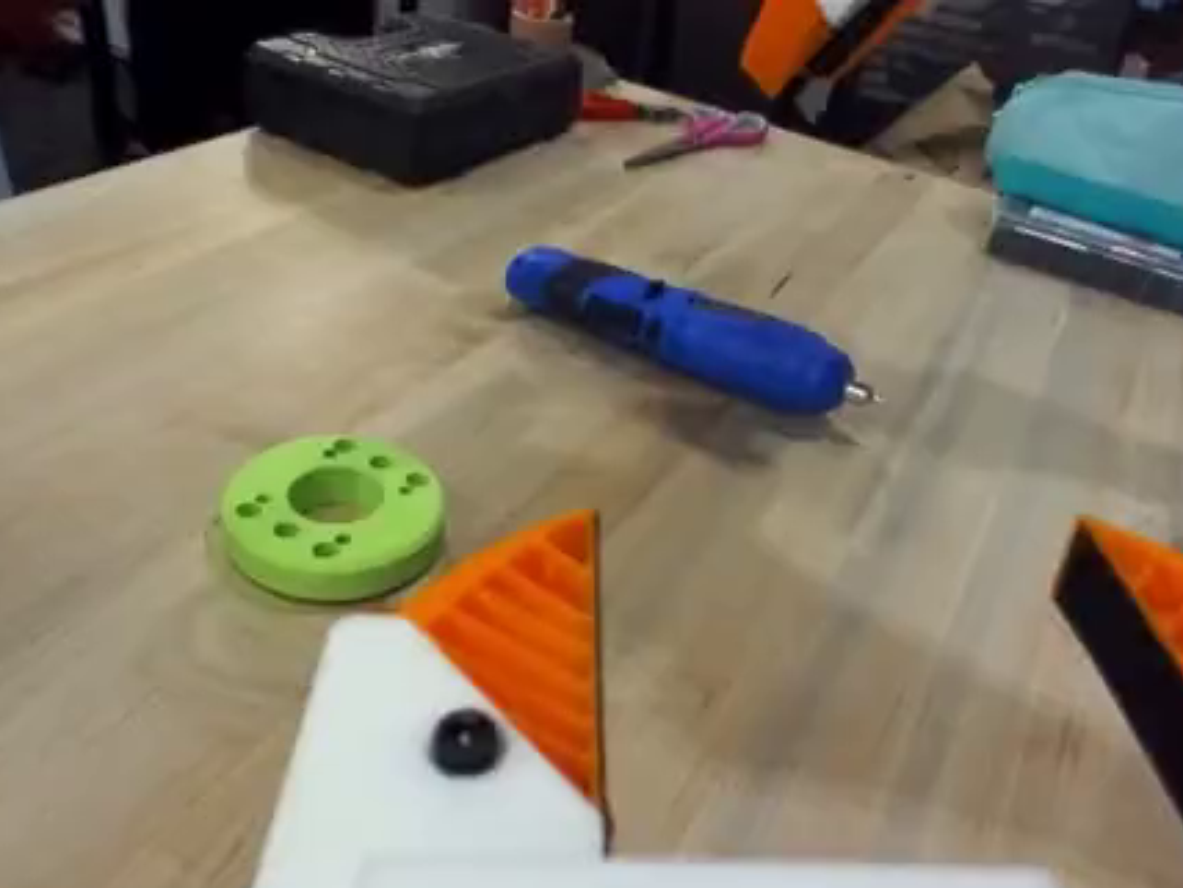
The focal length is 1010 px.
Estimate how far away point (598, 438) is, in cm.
50.2
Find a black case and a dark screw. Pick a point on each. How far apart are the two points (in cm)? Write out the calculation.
Black case: at (418, 98), depth ≈ 69.0 cm
Dark screw: at (468, 745), depth ≈ 12.6 cm
Gap in the image plane ≈ 32.8 cm
Depth gap = 69.0 − 12.6 = 56.4 cm
Distance = √(gap in the image plane² + depth gap²) = √(32.8² + 56.4²) = 65.2 cm
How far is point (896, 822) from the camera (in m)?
0.344
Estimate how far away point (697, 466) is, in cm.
49.7
